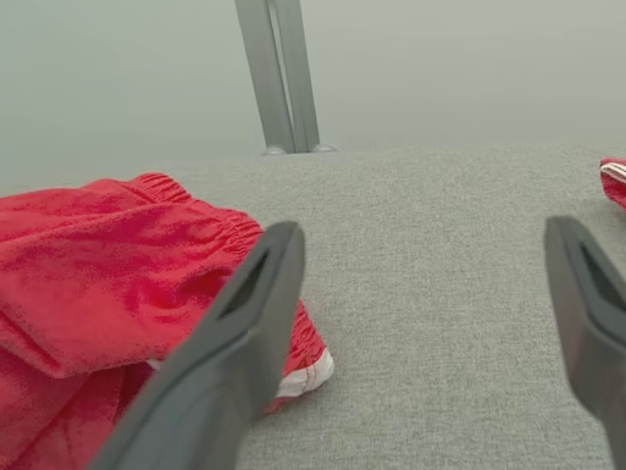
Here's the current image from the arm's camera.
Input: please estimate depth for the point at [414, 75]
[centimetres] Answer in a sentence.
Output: The distance from the camera to the point at [414, 75] is 74.8 cm.
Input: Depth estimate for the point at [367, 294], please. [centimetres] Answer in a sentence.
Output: In this image, the depth of the point at [367, 294] is roughly 33.0 cm.
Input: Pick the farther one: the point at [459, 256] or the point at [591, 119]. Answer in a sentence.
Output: Between the point at [459, 256] and the point at [591, 119], the one lying at greater depth is the point at [591, 119].
